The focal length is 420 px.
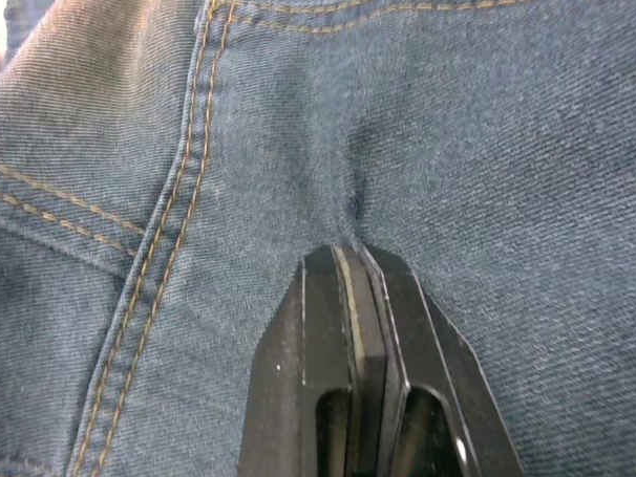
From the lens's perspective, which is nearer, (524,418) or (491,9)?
(524,418)

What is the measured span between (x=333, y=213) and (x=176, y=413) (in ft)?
0.19

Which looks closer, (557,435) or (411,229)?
(557,435)

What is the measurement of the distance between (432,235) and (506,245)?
15 millimetres

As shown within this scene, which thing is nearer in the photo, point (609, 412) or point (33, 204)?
point (609, 412)

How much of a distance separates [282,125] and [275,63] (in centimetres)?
1.9

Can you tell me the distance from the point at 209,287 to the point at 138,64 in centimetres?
7.4

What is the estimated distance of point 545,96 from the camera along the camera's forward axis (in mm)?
82

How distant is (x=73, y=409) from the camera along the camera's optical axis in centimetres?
9.6

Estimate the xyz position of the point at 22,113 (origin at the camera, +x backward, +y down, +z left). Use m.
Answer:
(-0.111, -0.034, 0.080)

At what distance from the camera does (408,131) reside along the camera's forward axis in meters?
0.10

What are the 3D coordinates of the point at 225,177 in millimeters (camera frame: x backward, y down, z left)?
(-110, -16, 25)

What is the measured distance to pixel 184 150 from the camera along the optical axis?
0.11 m

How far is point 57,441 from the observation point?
0.10 m

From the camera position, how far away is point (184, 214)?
0.354ft

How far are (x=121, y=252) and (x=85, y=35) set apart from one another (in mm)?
70

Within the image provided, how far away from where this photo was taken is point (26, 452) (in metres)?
0.10

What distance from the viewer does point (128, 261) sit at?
4.16 inches

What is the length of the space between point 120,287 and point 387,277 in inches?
2.75

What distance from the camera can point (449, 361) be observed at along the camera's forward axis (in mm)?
60

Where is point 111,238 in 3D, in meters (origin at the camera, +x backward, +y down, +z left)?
(-0.106, 0.000, 0.053)
